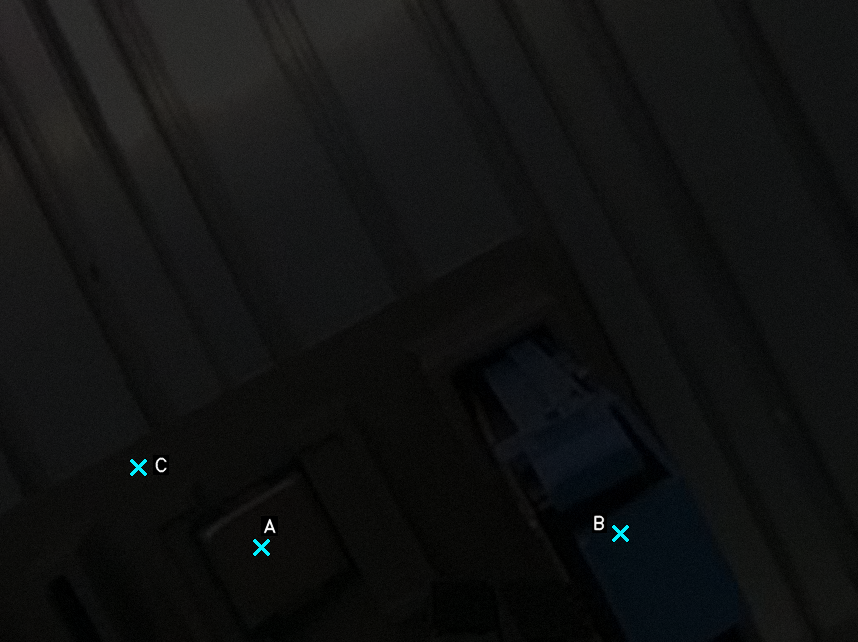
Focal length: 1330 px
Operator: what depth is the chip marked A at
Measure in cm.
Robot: Close to 35.5 centimetres.
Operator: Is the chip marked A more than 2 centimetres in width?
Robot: Yep
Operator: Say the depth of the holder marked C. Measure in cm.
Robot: Roughly 36.4 centimetres.
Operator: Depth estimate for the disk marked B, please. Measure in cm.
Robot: Roughly 21.8 centimetres from the viewpoint.
